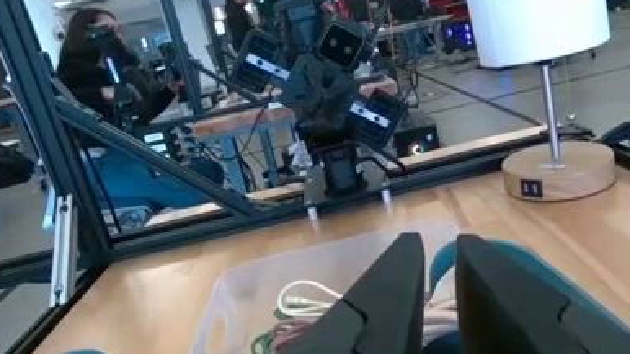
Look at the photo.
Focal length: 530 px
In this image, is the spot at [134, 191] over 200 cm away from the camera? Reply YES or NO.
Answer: YES.
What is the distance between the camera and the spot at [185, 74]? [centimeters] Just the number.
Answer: 230.8
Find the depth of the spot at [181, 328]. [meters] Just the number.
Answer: 0.556
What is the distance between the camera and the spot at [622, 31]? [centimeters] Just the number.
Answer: 500.9
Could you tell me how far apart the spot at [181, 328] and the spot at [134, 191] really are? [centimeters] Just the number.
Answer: 196.0
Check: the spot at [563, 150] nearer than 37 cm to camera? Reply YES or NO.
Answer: NO.
